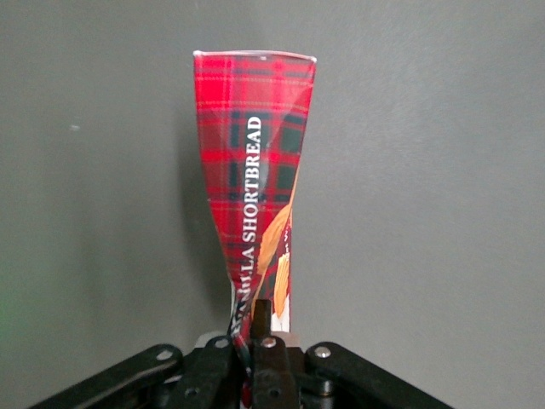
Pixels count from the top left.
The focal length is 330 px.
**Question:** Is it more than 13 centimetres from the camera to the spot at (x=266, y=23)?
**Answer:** yes

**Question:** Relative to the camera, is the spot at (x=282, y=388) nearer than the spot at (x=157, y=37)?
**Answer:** yes

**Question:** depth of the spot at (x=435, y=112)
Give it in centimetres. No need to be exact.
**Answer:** 25 centimetres

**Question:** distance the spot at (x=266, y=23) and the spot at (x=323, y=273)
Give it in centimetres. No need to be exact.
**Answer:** 19 centimetres

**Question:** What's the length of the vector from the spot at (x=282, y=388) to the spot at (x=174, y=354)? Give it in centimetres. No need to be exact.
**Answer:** 4 centimetres

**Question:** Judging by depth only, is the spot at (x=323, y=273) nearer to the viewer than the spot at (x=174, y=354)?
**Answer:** no

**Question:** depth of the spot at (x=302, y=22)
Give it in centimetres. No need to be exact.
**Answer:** 24 centimetres

